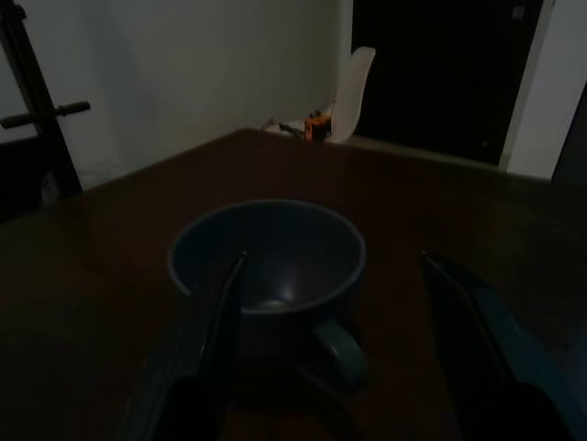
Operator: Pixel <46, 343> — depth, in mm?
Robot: The camera sees pixel <46, 343> at a depth of 218 mm.
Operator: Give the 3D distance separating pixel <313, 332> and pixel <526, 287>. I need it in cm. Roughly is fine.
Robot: distance from pixel <313, 332> to pixel <526, 287> is roughly 18 cm
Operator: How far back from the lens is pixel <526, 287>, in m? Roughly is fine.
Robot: In this image, the depth of pixel <526, 287> is roughly 0.26 m.
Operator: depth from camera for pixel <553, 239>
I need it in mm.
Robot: The camera is separated from pixel <553, 239> by 309 mm.
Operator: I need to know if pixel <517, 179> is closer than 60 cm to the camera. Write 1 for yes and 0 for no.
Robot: 1
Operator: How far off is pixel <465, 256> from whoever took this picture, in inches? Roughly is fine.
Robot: Measured from the camera, pixel <465, 256> is 11 in away.
